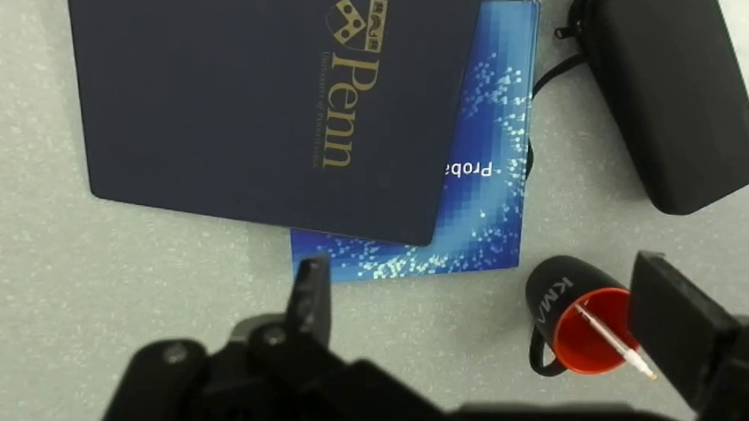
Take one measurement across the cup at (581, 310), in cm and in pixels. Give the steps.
True size ≈ 10.6 cm
Endpoints: (578, 259), (585, 374)
Size in pixels = √((585 - 578)² + (374 - 259)²) = 115 px
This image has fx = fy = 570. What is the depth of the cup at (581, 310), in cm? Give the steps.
Depth = focal length × true size / size in pixels = 570 × 10.6 / 115 = 52.5 cm
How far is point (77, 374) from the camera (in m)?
0.56
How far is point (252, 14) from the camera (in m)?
0.40
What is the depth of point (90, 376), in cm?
55.6
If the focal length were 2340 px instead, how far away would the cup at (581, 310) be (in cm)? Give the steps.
Depth = focal length × true size / size in pixels = 2340 × 10.6 / 115 = 215.7 cm
